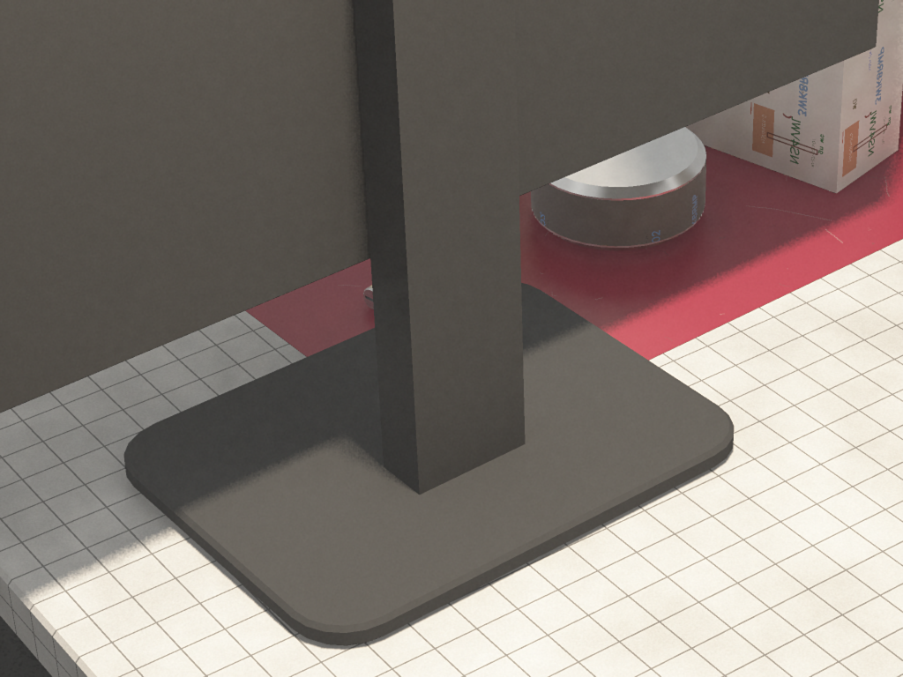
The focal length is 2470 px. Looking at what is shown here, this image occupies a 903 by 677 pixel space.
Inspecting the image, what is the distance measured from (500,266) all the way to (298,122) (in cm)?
11.0

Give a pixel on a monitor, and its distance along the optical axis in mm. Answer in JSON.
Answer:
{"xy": [329, 172], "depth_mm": 936}

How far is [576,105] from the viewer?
100.2cm

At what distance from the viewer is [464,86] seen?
0.92m

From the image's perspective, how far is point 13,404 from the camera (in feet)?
2.92

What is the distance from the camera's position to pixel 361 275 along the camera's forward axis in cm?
116.7

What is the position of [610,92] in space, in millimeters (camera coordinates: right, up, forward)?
(65, 101, 1011)

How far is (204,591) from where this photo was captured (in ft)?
3.20

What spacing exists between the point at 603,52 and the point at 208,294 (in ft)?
0.65

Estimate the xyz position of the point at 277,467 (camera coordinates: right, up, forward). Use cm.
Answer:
(-7.2, -5.4, 102.4)

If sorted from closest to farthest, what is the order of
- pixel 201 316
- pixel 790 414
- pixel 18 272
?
1. pixel 18 272
2. pixel 201 316
3. pixel 790 414

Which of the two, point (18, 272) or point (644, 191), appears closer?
point (18, 272)

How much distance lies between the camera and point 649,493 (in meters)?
1.01

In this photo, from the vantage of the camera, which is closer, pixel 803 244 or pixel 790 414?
pixel 790 414

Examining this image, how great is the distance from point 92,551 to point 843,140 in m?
0.43

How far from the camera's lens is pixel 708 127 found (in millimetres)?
1251

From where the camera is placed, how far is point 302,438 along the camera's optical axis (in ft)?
3.42

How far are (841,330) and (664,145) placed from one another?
139 millimetres
